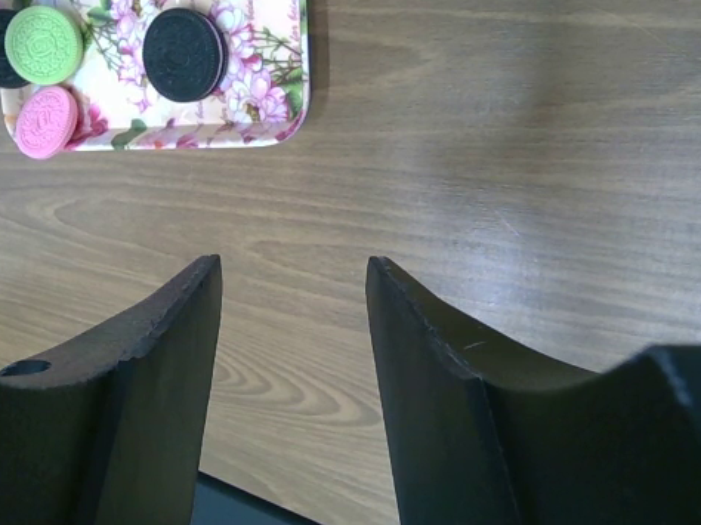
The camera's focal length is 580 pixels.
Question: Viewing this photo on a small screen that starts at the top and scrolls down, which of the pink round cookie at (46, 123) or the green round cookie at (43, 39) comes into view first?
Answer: the green round cookie

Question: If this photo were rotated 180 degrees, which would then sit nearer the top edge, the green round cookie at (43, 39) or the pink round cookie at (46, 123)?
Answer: the pink round cookie

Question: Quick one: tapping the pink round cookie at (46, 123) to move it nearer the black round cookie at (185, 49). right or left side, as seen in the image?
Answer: left

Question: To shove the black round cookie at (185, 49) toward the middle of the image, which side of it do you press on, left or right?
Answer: left

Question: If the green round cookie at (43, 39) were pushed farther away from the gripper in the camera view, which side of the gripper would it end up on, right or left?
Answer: left

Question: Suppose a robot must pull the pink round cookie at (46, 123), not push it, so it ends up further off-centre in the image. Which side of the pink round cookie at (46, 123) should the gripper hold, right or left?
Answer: left

